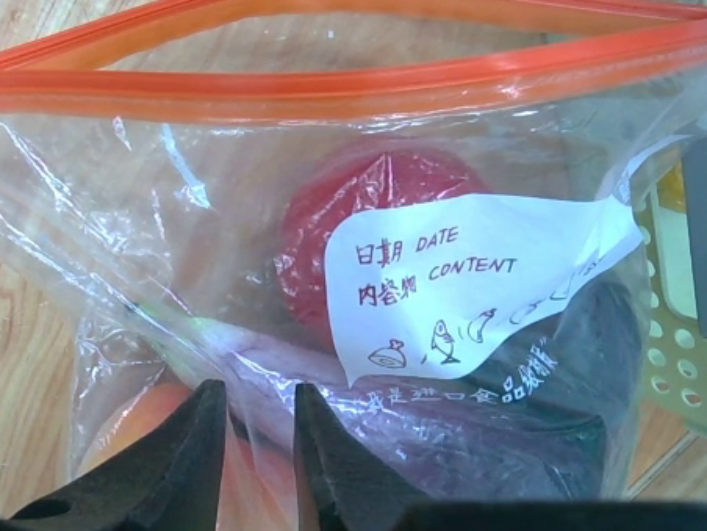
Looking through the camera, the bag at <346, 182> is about 15.4 cm away.
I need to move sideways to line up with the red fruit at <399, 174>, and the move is 3.5 cm to the right.
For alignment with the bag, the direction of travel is right.
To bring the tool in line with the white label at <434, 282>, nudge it right.
